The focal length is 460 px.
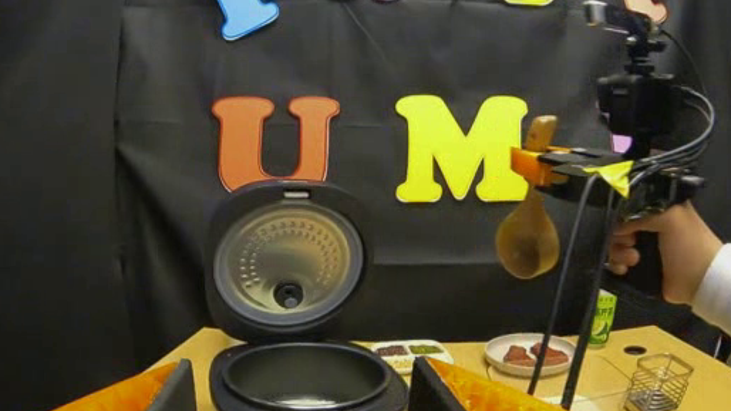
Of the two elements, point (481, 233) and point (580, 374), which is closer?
point (580, 374)

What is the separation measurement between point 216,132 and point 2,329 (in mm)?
743

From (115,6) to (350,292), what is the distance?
40.30 inches

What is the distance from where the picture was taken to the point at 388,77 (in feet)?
3.547

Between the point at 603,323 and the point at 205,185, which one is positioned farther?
the point at 205,185

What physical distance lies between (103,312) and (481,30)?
50.06 inches

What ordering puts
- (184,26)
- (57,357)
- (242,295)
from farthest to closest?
(184,26)
(57,357)
(242,295)

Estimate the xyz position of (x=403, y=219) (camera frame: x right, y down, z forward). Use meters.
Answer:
(0.092, 0.040, 1.092)

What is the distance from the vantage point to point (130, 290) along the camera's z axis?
3.445ft

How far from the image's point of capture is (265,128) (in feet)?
3.503

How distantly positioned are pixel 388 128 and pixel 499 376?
686 millimetres

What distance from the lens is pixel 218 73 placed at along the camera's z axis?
1057 mm

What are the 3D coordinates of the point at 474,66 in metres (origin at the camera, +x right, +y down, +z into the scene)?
(0.283, -0.394, 1.077)

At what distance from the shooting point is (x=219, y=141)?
1.058 meters

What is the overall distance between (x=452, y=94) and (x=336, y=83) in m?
0.293

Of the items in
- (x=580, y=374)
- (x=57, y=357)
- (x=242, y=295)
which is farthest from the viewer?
(x=57, y=357)

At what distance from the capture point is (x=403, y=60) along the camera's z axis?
3.537 ft

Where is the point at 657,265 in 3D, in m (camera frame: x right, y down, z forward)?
(0.260, 0.064, 0.338)

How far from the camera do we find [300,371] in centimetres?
58.1

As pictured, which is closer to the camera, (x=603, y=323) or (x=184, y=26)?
(x=603, y=323)

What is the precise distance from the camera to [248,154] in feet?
3.496

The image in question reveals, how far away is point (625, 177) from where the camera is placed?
0.985ft

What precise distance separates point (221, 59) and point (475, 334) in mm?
1031
